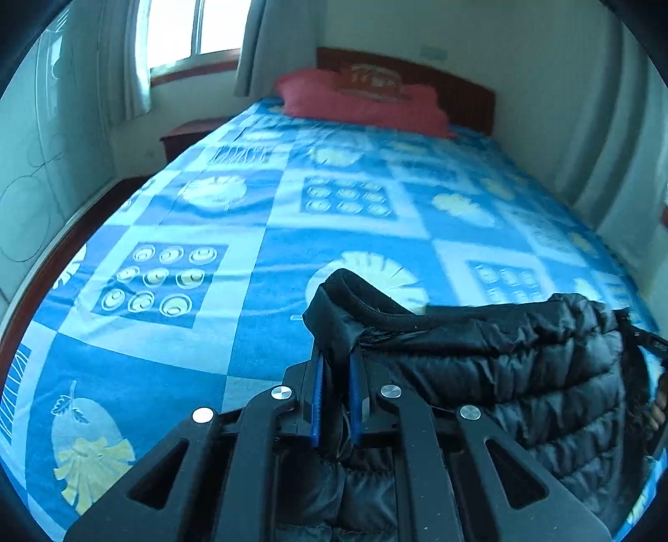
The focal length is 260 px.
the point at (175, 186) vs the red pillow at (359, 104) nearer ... The point at (175, 186).
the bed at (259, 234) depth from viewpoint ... 33 cm.
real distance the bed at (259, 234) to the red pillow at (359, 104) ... 91 cm.
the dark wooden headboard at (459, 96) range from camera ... 111 cm.
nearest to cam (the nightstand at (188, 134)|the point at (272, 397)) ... The point at (272, 397).
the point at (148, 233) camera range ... 31 cm.
